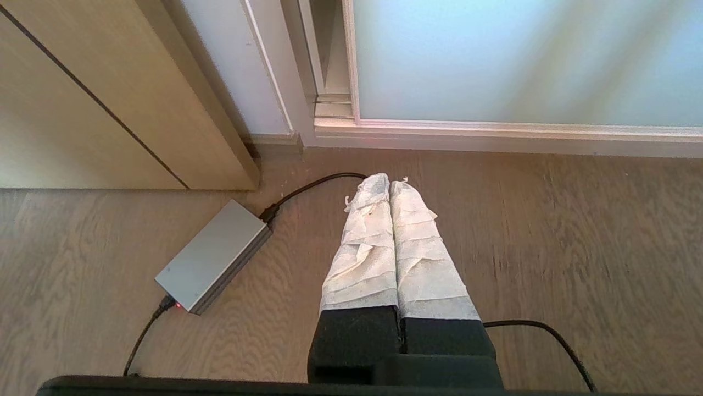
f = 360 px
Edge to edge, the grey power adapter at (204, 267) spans 11 centimetres.
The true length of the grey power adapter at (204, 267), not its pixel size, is 21 centimetres.
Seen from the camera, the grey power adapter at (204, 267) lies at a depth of 67 centimetres.
